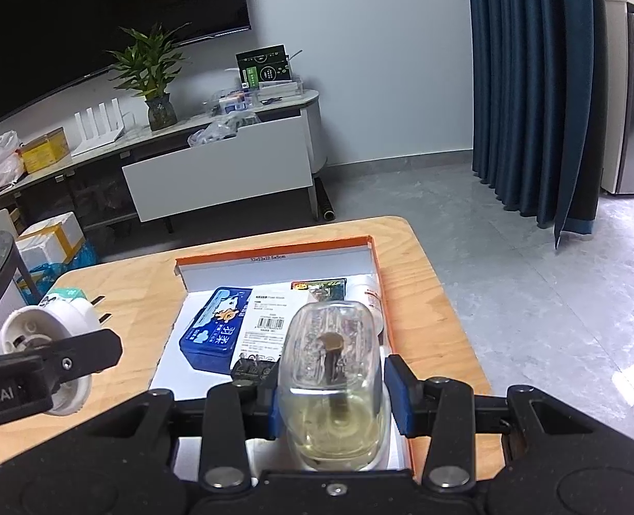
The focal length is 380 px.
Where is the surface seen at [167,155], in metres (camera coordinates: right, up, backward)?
(-0.467, 0.319, -1.107)

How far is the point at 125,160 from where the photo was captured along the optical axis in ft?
3.954

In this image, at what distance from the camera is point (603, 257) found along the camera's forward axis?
3.197 ft

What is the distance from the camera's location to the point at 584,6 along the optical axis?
25.45 inches

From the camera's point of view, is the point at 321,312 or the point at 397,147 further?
the point at 397,147

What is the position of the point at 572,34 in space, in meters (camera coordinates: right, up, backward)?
(0.678, 0.616, -0.734)

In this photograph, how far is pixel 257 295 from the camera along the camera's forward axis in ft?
1.099

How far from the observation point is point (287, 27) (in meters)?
1.335

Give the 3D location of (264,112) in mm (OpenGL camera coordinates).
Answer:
(-173, 469, -1175)

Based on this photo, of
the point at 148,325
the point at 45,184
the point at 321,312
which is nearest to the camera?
the point at 321,312

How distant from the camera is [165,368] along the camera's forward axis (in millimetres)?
347

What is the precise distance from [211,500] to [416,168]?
5.921 ft

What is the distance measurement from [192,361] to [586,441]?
0.329 m

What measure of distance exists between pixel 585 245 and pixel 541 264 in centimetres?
23.1

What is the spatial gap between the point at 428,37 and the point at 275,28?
63.1cm

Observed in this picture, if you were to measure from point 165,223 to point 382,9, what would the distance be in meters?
1.289

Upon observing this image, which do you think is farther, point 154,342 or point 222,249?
point 222,249

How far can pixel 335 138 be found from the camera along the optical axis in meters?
1.626

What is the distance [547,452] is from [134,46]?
4.869ft

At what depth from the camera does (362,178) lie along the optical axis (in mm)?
1717

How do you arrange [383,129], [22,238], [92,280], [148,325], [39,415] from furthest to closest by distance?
[383,129], [22,238], [92,280], [148,325], [39,415]

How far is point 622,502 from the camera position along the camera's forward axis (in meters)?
0.036

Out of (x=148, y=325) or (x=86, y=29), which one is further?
(x=86, y=29)
